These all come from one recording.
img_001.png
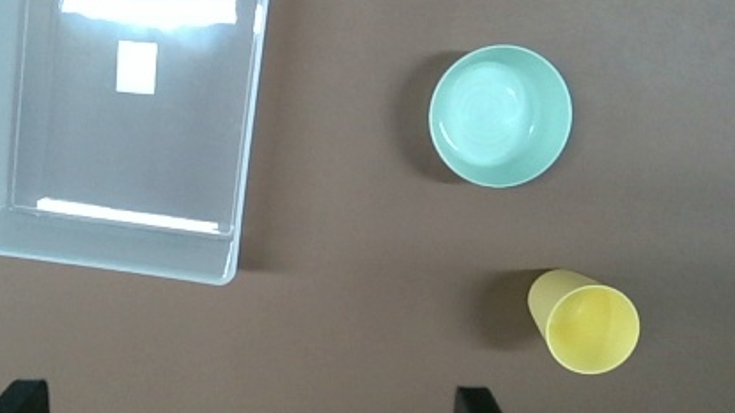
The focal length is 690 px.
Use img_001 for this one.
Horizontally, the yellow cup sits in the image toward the right.
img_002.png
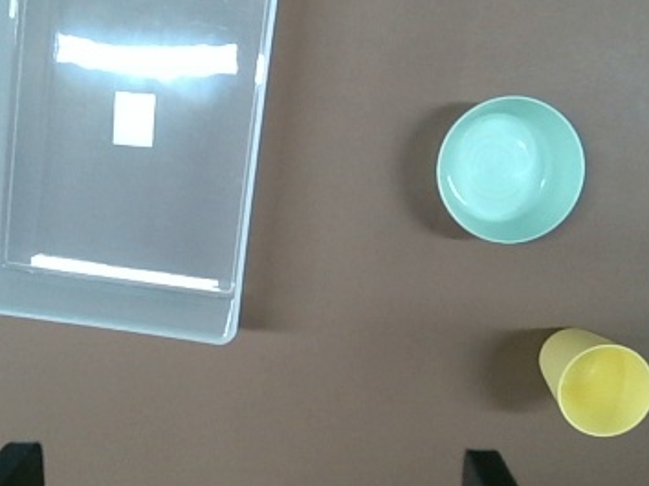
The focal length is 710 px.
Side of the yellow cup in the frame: right.
